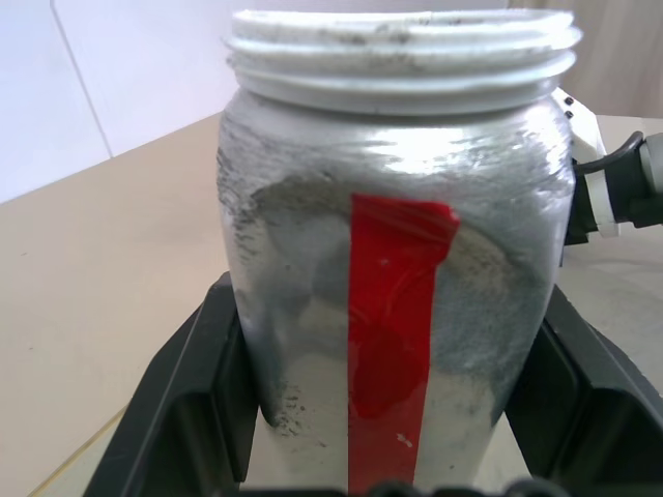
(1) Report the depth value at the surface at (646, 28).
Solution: Approximately 91.5 cm.
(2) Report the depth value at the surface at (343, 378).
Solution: Approximately 6.1 cm.
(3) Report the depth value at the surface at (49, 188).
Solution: Approximately 54.6 cm.
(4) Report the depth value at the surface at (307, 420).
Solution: Approximately 6.8 cm.
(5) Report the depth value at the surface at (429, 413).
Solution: Approximately 6.3 cm.
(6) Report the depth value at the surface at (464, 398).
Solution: Approximately 6.3 cm.
